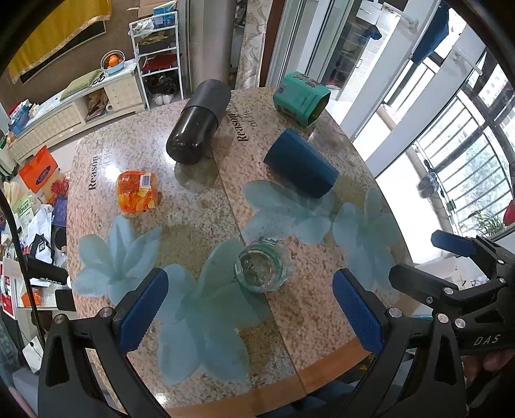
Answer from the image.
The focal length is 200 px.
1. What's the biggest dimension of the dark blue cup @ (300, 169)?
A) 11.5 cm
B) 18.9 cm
A
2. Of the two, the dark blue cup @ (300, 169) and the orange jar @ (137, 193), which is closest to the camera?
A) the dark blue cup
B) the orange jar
B
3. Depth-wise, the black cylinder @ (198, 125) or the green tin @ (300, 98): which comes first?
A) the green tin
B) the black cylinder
B
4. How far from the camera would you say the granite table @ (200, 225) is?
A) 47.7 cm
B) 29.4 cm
B
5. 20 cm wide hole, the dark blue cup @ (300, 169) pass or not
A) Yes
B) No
A
